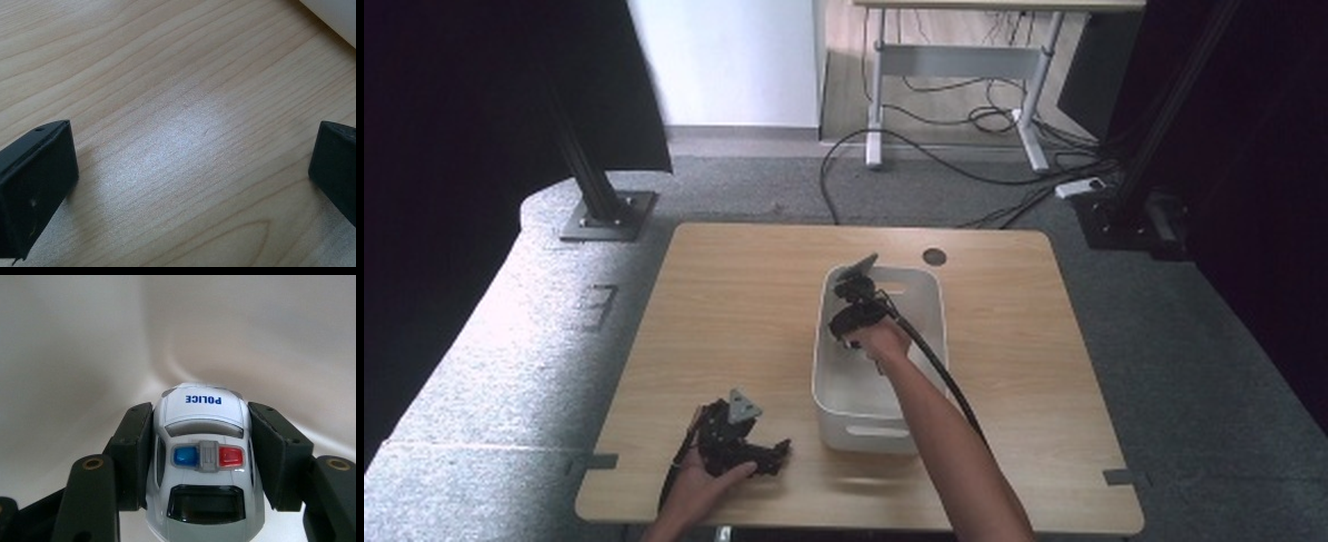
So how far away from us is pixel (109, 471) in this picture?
64 millimetres.

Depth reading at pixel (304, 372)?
130 millimetres.

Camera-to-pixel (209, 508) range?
75 millimetres.

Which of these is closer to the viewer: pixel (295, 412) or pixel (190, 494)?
Pixel (190, 494).

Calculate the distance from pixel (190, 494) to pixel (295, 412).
84 millimetres.

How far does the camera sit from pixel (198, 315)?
138 millimetres.

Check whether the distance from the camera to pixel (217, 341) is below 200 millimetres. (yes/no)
Yes.

